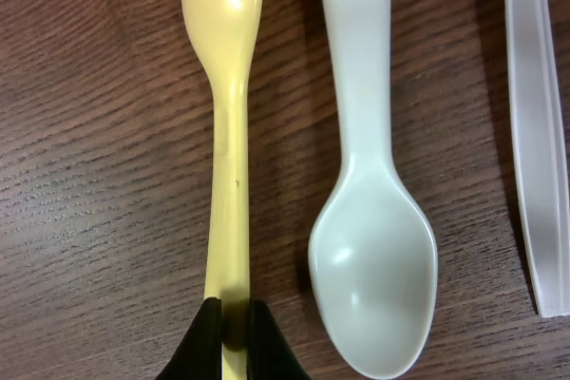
Are the gripper and the white spoon @ 372,254 aligned to within 20 millimetres? Answer: no
Along the approach direction, how far must the gripper still advance to reach the white spoon @ 372,254? Answer: 10 millimetres
